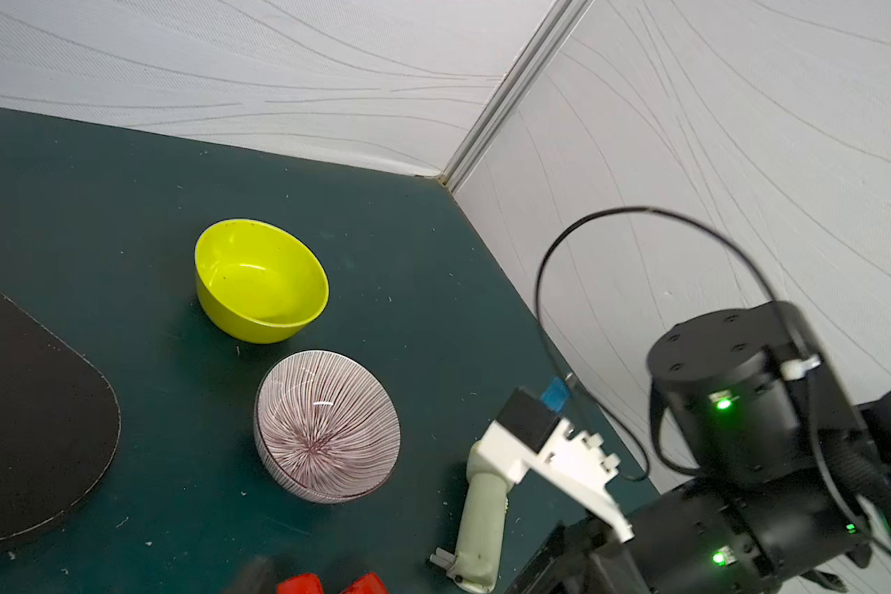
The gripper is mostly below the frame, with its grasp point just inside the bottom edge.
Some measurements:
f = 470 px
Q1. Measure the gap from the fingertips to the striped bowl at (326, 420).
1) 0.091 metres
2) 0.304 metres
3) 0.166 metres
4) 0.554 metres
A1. 2)

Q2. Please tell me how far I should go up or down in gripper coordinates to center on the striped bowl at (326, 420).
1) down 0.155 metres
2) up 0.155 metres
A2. 1)

